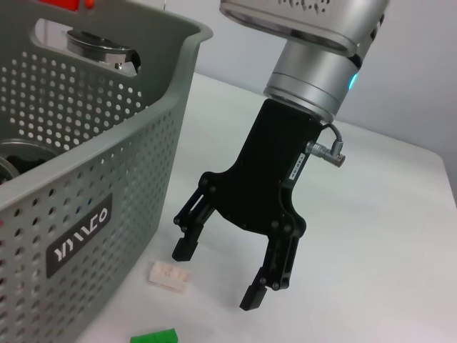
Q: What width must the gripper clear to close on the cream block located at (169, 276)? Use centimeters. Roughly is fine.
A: 2 cm
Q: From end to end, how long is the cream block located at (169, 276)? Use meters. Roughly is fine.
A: 0.03 m
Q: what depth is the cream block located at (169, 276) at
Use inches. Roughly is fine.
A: 14 in
